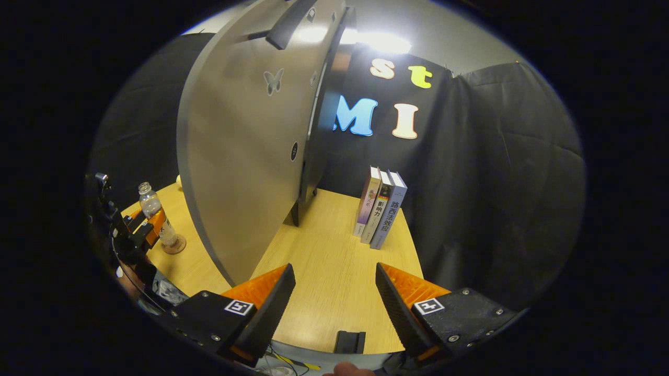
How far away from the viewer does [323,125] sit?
0.46 m

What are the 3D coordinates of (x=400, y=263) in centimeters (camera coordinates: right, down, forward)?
(21.0, 26.3, 46.6)

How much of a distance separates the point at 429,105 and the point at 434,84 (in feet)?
0.83

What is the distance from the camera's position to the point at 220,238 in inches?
5.70

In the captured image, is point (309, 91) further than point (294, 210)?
No

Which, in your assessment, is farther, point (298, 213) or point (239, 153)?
point (298, 213)

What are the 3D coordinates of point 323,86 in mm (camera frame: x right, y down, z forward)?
(-30, -291, 333)

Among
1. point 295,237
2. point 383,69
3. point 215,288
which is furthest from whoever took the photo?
point 383,69

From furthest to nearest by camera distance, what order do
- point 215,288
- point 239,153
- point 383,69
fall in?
point 383,69, point 215,288, point 239,153

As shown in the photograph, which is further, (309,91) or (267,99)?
(309,91)

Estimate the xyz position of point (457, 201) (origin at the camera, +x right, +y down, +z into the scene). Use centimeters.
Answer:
(67.0, 6.1, 74.6)

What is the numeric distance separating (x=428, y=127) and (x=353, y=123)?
1.658 feet

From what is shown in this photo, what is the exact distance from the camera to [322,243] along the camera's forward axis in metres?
0.51

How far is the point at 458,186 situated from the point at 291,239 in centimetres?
88.1

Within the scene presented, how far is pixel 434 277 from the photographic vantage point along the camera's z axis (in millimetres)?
745

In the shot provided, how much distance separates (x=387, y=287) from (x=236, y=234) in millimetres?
183

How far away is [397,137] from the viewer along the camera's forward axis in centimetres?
93.6

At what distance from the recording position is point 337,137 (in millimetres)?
923

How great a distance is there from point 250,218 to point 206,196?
105 mm

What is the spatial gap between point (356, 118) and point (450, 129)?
0.61 m

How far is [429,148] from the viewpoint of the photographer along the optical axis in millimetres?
936

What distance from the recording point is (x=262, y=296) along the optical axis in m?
0.08

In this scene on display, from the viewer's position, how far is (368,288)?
369 millimetres
